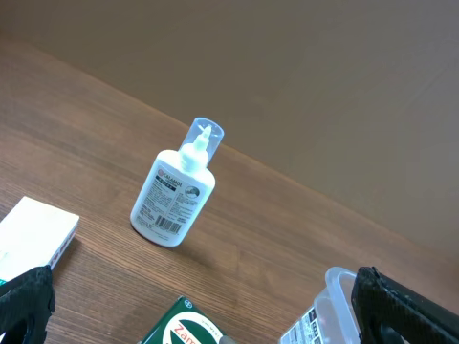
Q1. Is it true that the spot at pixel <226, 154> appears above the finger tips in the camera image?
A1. yes

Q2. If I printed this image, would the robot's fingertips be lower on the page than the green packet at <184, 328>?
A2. no

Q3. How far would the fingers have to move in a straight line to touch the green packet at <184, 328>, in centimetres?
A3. 16.7 centimetres

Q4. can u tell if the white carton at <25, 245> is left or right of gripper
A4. left

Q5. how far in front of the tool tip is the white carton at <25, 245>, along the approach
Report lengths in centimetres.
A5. 11.5 centimetres

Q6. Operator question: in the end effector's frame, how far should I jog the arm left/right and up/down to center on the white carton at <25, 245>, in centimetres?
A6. 13.6 centimetres left, then 8.0 centimetres down

